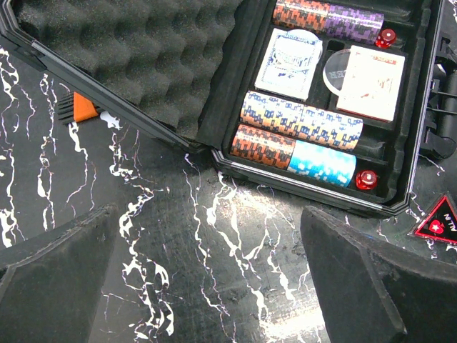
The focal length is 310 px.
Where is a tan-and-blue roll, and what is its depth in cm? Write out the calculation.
Pixel: (330, 128)
Edge pixels: (242, 106), (359, 136)
Apparent size = √((359 - 242)² + (136 - 106)²) = 121 px
Actual size ≈ 13.5 cm
Distance from the camera = focal length · actual size / apparent size = 310 · 13.5 / 121 = 34.6 cm
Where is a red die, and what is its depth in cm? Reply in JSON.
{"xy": [388, 37], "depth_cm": 39.2}
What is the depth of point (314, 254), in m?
0.130
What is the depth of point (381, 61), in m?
0.377
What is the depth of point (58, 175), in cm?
40.3
